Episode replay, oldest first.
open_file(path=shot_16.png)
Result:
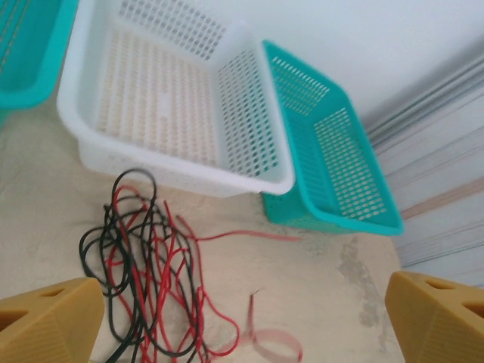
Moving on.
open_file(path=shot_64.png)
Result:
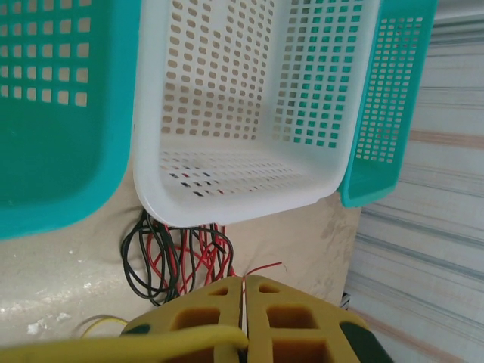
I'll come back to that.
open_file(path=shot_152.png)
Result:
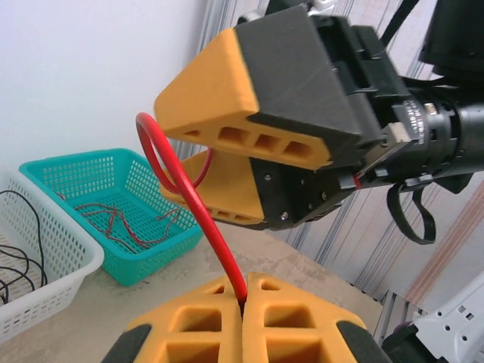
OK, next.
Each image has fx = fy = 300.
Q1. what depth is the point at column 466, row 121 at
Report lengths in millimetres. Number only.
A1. 152

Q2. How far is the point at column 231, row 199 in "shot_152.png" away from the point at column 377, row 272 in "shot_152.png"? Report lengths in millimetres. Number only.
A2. 691

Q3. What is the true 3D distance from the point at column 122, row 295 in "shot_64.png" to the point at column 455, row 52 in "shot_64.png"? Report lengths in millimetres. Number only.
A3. 842

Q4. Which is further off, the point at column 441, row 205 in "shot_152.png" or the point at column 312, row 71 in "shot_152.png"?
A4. point at column 441, row 205 in "shot_152.png"

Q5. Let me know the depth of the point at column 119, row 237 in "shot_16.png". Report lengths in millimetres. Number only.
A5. 298

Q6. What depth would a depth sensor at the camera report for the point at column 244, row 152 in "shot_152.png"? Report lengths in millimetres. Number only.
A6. 106

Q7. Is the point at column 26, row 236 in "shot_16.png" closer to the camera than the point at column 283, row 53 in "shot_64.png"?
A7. Yes

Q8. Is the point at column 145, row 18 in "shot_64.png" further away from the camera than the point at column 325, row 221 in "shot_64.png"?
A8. No

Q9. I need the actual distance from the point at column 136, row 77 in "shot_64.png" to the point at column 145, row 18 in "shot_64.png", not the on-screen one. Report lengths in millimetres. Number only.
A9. 25

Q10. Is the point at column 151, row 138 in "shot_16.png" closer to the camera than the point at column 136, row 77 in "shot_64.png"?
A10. No

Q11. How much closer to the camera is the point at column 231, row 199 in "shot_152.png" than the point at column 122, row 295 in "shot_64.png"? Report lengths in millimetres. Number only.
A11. 102

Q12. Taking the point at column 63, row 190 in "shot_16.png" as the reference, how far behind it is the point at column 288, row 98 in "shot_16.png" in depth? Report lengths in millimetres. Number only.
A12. 342

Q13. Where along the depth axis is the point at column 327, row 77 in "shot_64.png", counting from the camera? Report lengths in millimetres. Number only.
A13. 331

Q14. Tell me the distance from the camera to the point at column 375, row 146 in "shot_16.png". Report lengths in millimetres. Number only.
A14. 863

